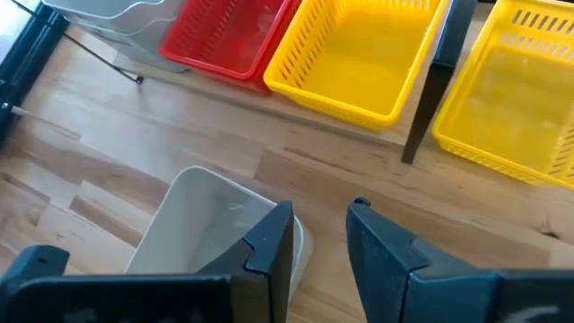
Input: Which one's nearer, the spot at pixel <190, 208> or the spot at pixel <109, 183>? Return JSON.
Output: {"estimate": "spot at pixel <190, 208>"}
Input: Okay, how far behind the spot at pixel <413, 42> does the spot at pixel <110, 140> sit, in millimeters? Return JSON.
Output: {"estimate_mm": 143}
Input: Estimate how far from the lens the spot at pixel <495, 238> is. Use millimeters. Return JSON.
Output: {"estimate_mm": 257}
Input: Quick one: depth of the spot at pixel <455, 98>, in millimeters? Return JSON.
Output: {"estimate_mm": 260}
Input: What's the distance to the spot at pixel <411, 159> from the camera position, in millimeters? Return JSON.
Output: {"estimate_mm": 284}
